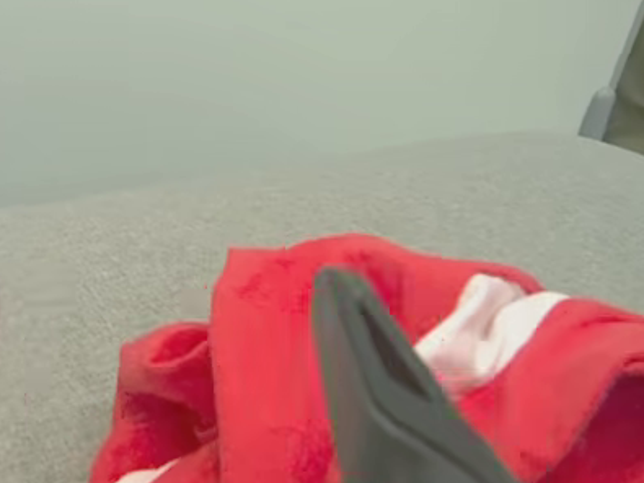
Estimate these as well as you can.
How much more distant than point (436, 415) is point (553, 103)? Use centimeters.
106.6 cm
How much more distant than point (243, 392) is point (431, 35)? Use centimeters.
77.4 cm
How much more distant than point (339, 319) is point (569, 62)? Use centimeters.
102.8 cm
Please compute the straight-line distance between point (243, 392) and point (553, 103). Use centimeters.
105.2 cm
From the camera, how far is point (17, 160)? Use centimeters.
69.2 cm
I want to know how far point (569, 62) is from point (431, 35). Use centimeters.
26.6 cm
